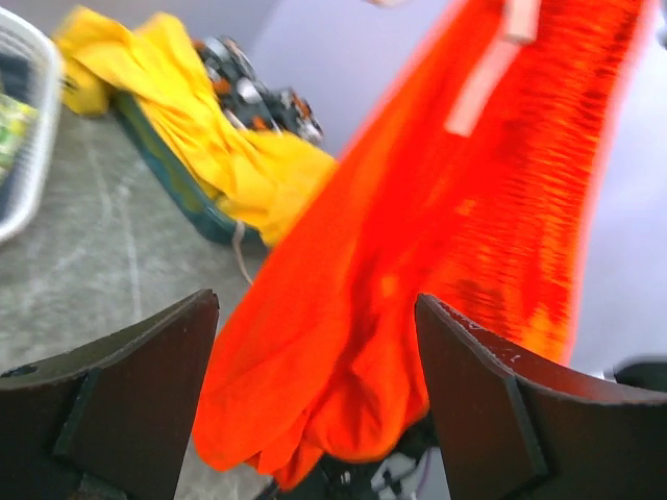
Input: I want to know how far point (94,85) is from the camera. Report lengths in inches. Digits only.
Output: 21.5
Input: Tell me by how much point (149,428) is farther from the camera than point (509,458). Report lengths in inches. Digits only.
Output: 1.0
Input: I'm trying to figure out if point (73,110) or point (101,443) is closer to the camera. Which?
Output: point (101,443)
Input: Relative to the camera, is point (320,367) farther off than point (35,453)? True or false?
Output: True.
